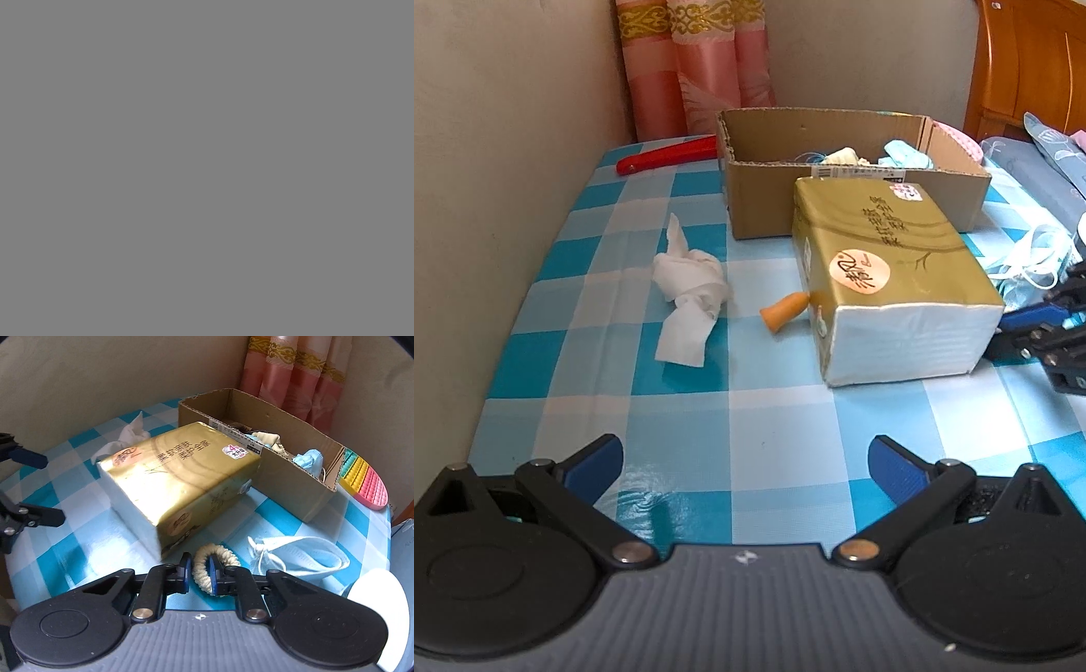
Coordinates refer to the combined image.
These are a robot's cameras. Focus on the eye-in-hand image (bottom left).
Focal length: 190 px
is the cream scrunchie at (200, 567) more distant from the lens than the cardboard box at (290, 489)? No
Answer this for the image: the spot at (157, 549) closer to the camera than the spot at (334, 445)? Yes
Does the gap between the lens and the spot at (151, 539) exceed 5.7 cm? Yes
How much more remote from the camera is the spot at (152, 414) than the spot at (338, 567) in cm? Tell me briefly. 22.1 cm, approximately.
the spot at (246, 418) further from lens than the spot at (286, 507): Yes
